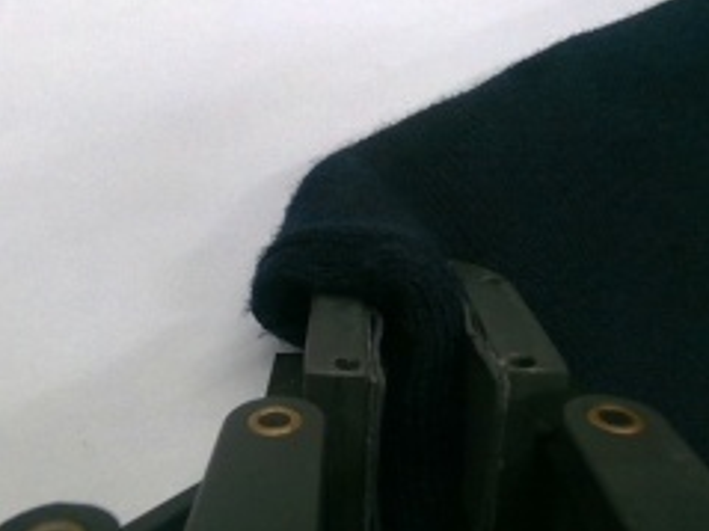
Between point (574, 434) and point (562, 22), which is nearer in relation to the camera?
point (574, 434)

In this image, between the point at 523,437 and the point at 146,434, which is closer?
the point at 523,437

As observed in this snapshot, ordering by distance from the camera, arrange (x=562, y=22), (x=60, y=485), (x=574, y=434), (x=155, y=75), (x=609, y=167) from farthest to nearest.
(x=562, y=22) → (x=155, y=75) → (x=609, y=167) → (x=60, y=485) → (x=574, y=434)

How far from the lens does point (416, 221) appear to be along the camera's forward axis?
0.341 ft

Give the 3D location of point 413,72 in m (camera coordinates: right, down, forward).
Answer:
(0.014, -0.045, 0.152)

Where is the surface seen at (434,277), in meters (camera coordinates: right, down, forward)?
(0.011, 0.002, 0.087)

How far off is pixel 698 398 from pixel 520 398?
44mm

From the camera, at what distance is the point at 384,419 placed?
3.26 inches

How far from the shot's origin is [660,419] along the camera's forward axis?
0.068 meters

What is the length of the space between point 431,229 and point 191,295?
45mm

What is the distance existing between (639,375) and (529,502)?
1.43 inches

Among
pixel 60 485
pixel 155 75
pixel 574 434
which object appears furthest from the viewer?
pixel 155 75

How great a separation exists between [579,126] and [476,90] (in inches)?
0.82

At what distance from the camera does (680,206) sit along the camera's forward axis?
0.120m

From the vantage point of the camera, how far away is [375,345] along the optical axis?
0.082 metres

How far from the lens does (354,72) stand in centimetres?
15.0

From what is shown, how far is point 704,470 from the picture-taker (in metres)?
0.061

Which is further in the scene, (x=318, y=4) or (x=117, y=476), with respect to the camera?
(x=318, y=4)

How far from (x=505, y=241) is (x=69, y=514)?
0.250 feet

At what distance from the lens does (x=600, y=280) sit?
0.354ft

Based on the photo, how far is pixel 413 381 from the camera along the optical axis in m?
0.083

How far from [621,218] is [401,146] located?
4.1 centimetres

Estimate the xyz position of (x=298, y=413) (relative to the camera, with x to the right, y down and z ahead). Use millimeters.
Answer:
(-6, 16, 69)
